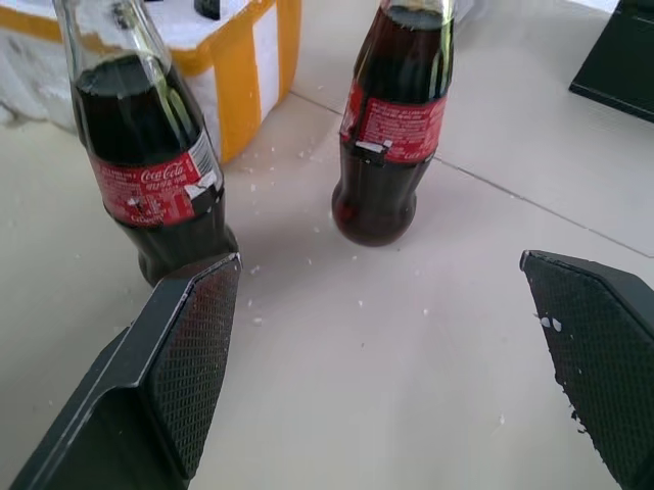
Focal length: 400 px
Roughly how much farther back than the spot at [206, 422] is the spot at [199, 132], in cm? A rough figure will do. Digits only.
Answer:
10
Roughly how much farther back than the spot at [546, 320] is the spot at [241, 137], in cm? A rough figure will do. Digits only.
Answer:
23
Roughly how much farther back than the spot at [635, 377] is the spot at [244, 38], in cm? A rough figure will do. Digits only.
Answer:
21
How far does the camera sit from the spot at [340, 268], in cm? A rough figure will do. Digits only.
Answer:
28
